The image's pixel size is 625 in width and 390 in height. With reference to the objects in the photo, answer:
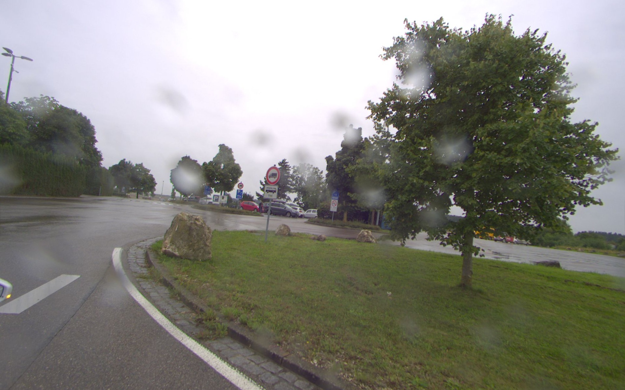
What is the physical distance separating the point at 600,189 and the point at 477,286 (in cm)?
291

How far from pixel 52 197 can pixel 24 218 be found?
653 inches

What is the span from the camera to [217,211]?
3063 centimetres

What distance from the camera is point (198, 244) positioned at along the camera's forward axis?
6.40m

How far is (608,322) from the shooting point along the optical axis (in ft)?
19.7

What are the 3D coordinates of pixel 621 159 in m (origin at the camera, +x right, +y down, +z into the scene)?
(6.05, -0.84, 6.33)

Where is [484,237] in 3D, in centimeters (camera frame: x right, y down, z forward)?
(274, 52, 514)

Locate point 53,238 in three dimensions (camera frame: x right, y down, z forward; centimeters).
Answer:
(-578, 75, 713)

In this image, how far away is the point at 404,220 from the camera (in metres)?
6.11

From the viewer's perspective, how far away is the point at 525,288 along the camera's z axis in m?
7.64

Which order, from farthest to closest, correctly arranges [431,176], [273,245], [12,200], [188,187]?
[188,187] > [12,200] > [273,245] > [431,176]

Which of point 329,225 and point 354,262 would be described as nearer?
point 354,262

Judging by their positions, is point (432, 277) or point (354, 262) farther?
point (354, 262)

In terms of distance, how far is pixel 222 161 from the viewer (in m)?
31.9

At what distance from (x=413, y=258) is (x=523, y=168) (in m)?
5.19

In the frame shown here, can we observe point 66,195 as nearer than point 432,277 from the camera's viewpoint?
No

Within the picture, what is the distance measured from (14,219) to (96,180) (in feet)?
93.2

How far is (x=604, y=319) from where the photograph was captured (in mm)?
6154

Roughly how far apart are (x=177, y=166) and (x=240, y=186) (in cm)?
3404

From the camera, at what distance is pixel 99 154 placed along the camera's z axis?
1887 inches

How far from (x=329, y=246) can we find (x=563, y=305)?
6.28m

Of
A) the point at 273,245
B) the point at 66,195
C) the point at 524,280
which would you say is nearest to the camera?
the point at 524,280

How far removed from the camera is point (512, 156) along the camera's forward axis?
530 cm
